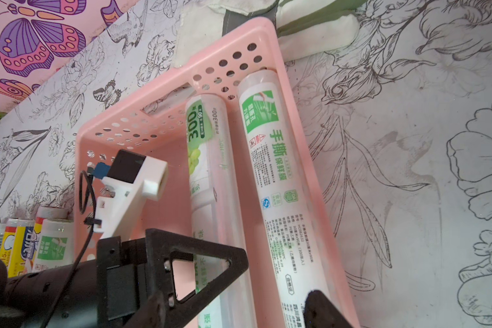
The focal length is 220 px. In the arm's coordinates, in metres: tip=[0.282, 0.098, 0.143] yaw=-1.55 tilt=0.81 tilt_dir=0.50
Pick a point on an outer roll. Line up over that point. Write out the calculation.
Outer roll: at (270, 156)
Spot straight below the gripper: (285, 274)
Offset right in the image ≈ -0.009 m
Offset up in the image ≈ 0.089 m
Image right, in the arm's axes = (cos(yaw), sin(yaw)) = (cos(-1.55), sin(-1.55)) = (0.021, -1.000)
Image up, in the arm's axes = (-sin(yaw), cos(yaw)) = (1.000, 0.021)
Move = offset right · image right + offset up · image up = -0.009 · (0.021, -1.000) + 0.089 · (1.000, 0.021) = (0.089, 0.011) m
Goal = tip + move = (0.282, 0.098) + (0.089, 0.011) = (0.371, 0.109) m
Length of the move = √(0.089² + 0.011²) = 0.090 m
Lined up already (within 0.02 m)? 0.090 ≥ 0.02, so no
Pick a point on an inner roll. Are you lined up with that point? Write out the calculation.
Inner roll: at (206, 156)
Spot straight below the gripper: (285, 274)
Offset right in the image ≈ -0.072 m
Offset up in the image ≈ 0.097 m
Image right, in the arm's axes = (cos(yaw), sin(yaw)) = (cos(-1.55), sin(-1.55)) = (0.021, -1.000)
Image up, in the arm's axes = (-sin(yaw), cos(yaw)) = (1.000, 0.021)
Move = offset right · image right + offset up · image up = -0.072 · (0.021, -1.000) + 0.097 · (1.000, 0.021) = (0.095, 0.074) m
Goal = tip + move = (0.282, 0.098) + (0.095, 0.074) = (0.377, 0.172) m
Length of the move = √(0.095² + 0.074²) = 0.120 m
Lined up (within 0.02 m)? 0.120 ≥ 0.02, so no
